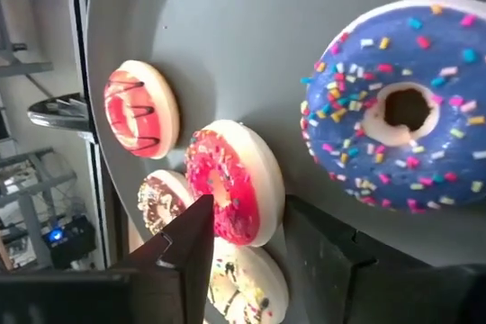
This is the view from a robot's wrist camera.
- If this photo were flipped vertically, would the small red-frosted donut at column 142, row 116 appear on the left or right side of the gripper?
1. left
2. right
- 1.
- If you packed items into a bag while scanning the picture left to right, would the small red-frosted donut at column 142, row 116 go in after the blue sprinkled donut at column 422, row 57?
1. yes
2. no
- 2.
